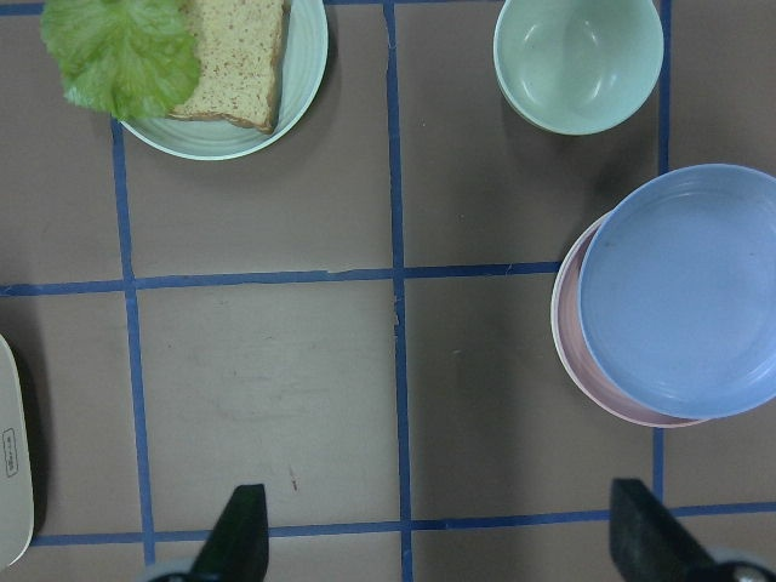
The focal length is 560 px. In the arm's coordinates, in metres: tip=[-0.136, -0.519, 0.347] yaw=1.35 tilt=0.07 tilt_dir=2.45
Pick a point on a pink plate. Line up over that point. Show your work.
Pink plate: at (577, 360)
Going straight down, the gripper lands at: (395, 337)
Gap right in the image ≈ 0.161 m
Gap up in the image ≈ -0.023 m
Image right, in the arm's axes = (cos(yaw), sin(yaw)) = (cos(1.35), sin(1.35)) = (0.219, 0.976)
Image up, in the arm's axes = (-sin(yaw), cos(yaw)) = (-0.976, 0.219)
Move = gap right × image right + gap up × image up = 0.161 × (0.219, 0.976) + (-0.023) × (-0.976, 0.219) = (0.058, 0.152) m
Goal = tip + move = (-0.136, -0.519) + (0.058, 0.152) = (-0.078, -0.367) m
Distance to move = √(0.058² + 0.152²) = 0.163 m
Lined up to begin with (within 0.02 m)? 0.163 ≥ 0.02, so no
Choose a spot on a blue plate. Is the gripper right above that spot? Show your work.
Blue plate: at (677, 278)
Going straight down, the gripper lands at: (395, 337)
Gap right in the image ≈ 0.237 m
Gap up in the image ≈ 0.049 m
Image right, in the arm's axes = (cos(yaw), sin(yaw)) = (cos(1.35), sin(1.35)) = (0.219, 0.976)
Image up, in the arm's axes = (-sin(yaw), cos(yaw)) = (-0.976, 0.219)
Move = gap right × image right + gap up × image up = 0.237 × (0.219, 0.976) + 0.049 × (-0.976, 0.219) = (0.004, 0.242) m
Goal = tip + move = (-0.136, -0.519) + (0.004, 0.242) = (-0.132, -0.277) m
Distance to move = √(0.004² + 0.242²) = 0.242 m
Lined up (within 0.02 m)? 0.242 ≥ 0.02, so no
